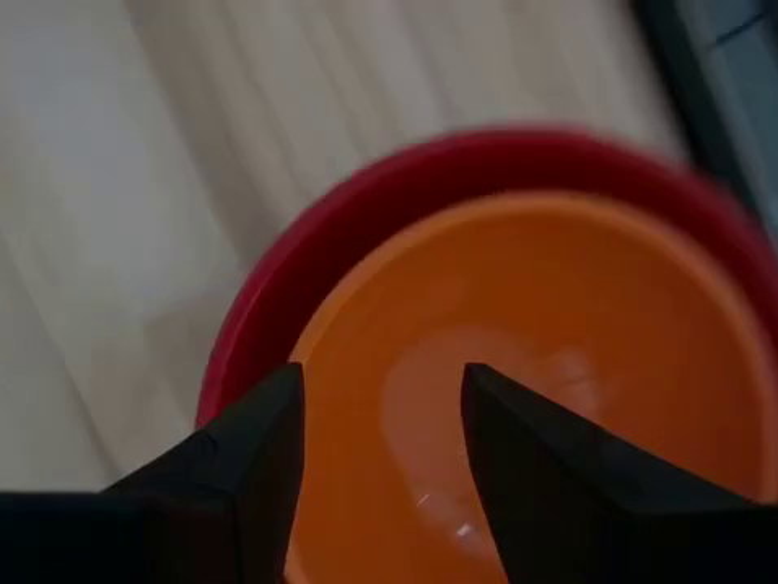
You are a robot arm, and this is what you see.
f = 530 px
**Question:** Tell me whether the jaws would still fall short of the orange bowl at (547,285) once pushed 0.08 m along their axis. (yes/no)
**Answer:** yes

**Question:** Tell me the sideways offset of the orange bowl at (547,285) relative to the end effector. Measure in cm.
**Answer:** 8.6 cm right

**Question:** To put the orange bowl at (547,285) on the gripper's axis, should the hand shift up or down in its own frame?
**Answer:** down

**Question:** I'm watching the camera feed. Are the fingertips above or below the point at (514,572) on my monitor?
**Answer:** above

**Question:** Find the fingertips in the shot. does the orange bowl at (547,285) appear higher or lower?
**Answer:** higher

